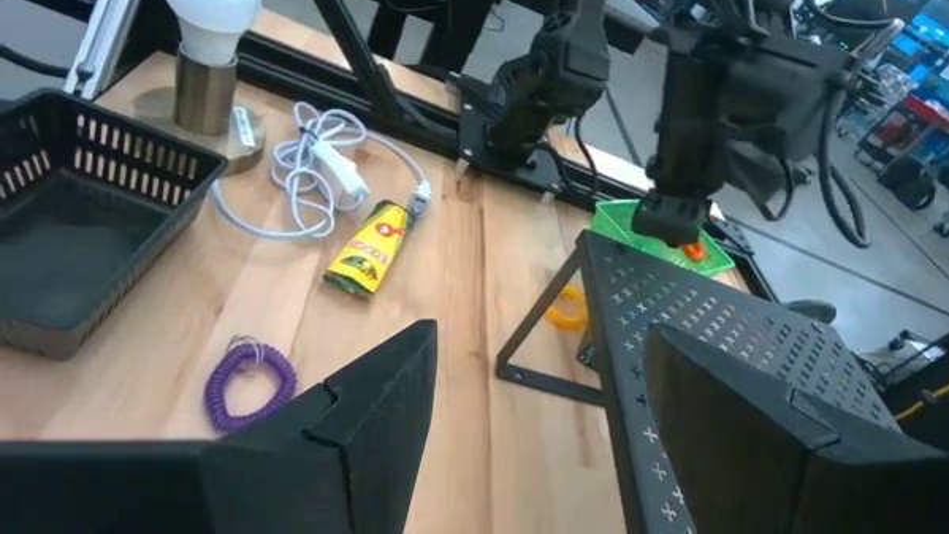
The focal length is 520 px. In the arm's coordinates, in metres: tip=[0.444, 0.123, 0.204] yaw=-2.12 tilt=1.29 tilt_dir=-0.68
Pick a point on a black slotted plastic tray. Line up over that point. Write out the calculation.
Black slotted plastic tray: pixel (106, 179)
Going straight down, the gripper lands: below the picture
Error right in the picture ≈ -0.217 m
Error up in the picture ≈ 0.226 m
Picture right, in the arm's axes = (cos(yaw), sin(yaw)) = (cos(-2.12), sin(-2.12)) = (-0.522, -0.853)
Picture up, in the arm's axes = (-sin(yaw), cos(yaw)) = (0.853, -0.522)
Move = error right · picture right + error up · picture up = -0.217 · (-0.522, -0.853) + 0.226 · (0.853, -0.522) = (0.306, 0.067) m
New position = tip + move = (0.444, 0.123) + (0.306, 0.067) = (0.750, 0.190) m
Distance to move = √(0.306² + 0.067²) = 0.313 m
Lined up before the move (within 0.02 m)? 0.313 ≥ 0.02, so no
